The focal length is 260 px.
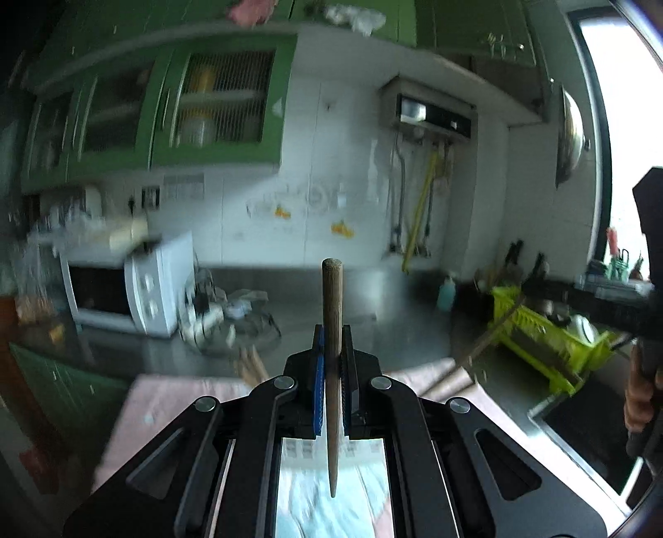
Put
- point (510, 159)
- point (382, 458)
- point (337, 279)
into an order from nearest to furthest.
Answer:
point (337, 279) → point (382, 458) → point (510, 159)

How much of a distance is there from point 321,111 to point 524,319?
1.017 meters

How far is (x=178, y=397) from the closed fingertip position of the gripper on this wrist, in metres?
0.471

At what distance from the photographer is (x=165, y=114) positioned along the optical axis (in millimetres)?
467

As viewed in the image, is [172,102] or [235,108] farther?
[235,108]

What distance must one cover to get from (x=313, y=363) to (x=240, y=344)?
25.23 inches

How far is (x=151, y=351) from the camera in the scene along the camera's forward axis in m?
0.531

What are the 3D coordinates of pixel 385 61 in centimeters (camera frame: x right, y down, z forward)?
(16.2, -65.5, 60.3)

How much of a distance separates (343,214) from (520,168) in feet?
2.820

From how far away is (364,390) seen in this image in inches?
3.11

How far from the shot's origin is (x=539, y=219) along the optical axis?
0.809 m

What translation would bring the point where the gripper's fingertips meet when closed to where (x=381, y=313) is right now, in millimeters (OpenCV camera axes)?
(182, 139, 823)

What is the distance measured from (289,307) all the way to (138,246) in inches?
22.35

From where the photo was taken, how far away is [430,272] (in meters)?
1.156

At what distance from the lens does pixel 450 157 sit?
1.002 metres

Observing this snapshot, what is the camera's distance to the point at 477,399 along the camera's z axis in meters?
0.467

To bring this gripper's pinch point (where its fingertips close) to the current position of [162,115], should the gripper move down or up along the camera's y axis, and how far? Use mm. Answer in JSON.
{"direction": "up", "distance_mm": 439}

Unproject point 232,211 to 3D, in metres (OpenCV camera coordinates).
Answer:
(-0.386, -0.213, 0.899)

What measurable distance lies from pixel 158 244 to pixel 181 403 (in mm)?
435

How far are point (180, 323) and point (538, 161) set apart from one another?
4.890 ft

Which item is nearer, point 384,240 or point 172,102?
point 172,102

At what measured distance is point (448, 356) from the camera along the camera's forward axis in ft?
2.225

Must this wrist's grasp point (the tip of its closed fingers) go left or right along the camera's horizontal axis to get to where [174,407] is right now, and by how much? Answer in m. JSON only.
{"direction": "left", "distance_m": 0.309}

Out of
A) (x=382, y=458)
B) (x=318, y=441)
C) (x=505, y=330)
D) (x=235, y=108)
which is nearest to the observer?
(x=318, y=441)

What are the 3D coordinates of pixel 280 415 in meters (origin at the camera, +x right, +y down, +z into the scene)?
(-0.017, 0.047, 0.070)

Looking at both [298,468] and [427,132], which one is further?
[427,132]
